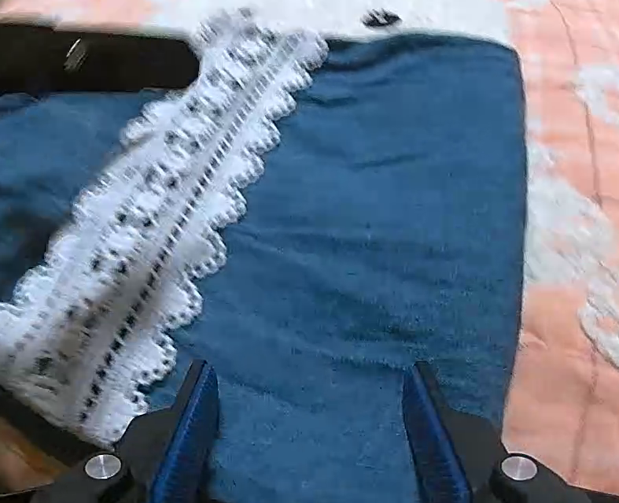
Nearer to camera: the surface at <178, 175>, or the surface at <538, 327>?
surface at <538, 327>
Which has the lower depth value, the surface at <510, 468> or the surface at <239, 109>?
surface at <510, 468>
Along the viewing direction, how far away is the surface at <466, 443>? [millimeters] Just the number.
82
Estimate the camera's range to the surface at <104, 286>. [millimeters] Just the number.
146
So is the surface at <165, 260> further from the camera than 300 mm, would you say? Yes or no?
no
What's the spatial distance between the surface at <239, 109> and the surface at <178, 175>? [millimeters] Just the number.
41
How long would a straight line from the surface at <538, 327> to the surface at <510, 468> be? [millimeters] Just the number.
77
